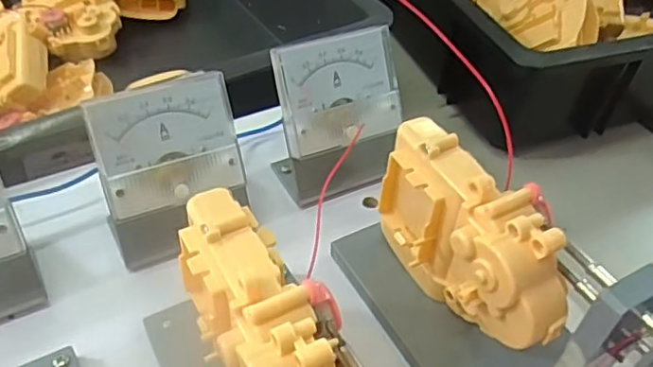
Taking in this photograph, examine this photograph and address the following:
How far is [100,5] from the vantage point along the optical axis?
1.729ft

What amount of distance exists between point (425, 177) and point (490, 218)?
0.122ft

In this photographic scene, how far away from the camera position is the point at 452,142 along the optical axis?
25.3 centimetres

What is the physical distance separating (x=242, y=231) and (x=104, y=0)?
40.0 cm

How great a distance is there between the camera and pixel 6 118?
410 millimetres

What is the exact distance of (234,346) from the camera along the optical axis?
0.19 m

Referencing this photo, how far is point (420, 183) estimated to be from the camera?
9.95 inches

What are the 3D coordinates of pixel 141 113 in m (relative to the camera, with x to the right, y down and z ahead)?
(-0.084, -0.032, 0.276)

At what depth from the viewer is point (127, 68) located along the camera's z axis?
1.784 feet

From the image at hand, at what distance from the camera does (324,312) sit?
0.20 metres

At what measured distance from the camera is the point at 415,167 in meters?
0.26

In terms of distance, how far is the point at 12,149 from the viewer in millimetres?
323

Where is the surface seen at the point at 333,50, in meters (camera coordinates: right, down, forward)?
(0.004, -0.068, 0.312)

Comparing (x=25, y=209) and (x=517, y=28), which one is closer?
(x=25, y=209)

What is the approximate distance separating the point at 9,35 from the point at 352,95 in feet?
0.83

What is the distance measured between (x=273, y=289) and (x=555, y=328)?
0.344 feet

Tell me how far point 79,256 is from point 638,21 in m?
0.52

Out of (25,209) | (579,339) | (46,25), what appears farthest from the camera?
(46,25)

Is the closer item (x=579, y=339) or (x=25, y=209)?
(x=579, y=339)

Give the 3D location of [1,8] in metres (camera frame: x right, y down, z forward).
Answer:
(-0.270, -0.146, 0.506)

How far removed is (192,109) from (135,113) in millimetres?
26

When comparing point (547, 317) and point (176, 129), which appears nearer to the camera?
point (547, 317)

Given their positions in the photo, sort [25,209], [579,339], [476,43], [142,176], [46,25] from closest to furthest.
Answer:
[579,339] < [142,176] < [25,209] < [476,43] < [46,25]
